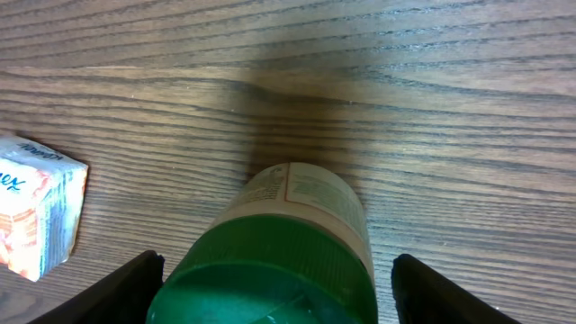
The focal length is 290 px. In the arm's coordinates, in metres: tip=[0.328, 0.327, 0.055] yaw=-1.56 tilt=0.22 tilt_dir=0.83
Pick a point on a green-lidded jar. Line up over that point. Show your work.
Green-lidded jar: pixel (276, 268)
Where the gripper would land: (304, 195)
Offset right in the picture: about 0.002 m
Offset up in the picture: about 0.017 m (measured parallel to the ground, though from here the point appears below the landing spot)
Picture right, in the arm's axes = (cos(yaw), sin(yaw)) = (cos(-1.56), sin(-1.56)) = (0.011, -1.000)
Picture up, in the arm's axes = (-sin(yaw), cos(yaw)) = (1.000, 0.011)
Move = offset right * picture right + offset up * picture up = 0.002 * (0.011, -1.000) + 0.017 * (1.000, 0.011) = (0.017, -0.002) m
Goal = tip + move = (0.328, 0.327) + (0.017, -0.002) = (0.345, 0.325) m
Length of the move = sqrt(0.017^2 + (-0.002)^2) = 0.017 m
Lined up to begin with (within 0.02 m)? 0.017 < 0.02, so yes
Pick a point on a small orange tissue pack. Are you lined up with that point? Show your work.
Small orange tissue pack: pixel (42, 176)
Where the gripper would land: (304, 195)
Offset right in the picture: about -0.135 m
Offset up in the picture: about 0.009 m
Picture right, in the arm's axes = (cos(yaw), sin(yaw)) = (cos(-1.56), sin(-1.56)) = (0.011, -1.000)
Picture up, in the arm's axes = (-sin(yaw), cos(yaw)) = (1.000, 0.011)
Move = offset right * picture right + offset up * picture up = -0.135 * (0.011, -1.000) + 0.009 * (1.000, 0.011) = (0.008, 0.135) m
Goal = tip + move = (0.328, 0.327) + (0.008, 0.135) = (0.336, 0.462) m
Length of the move = sqrt(0.008^2 + 0.135^2) = 0.135 m
Lined up (within 0.02 m)? 0.135 >= 0.02, so no
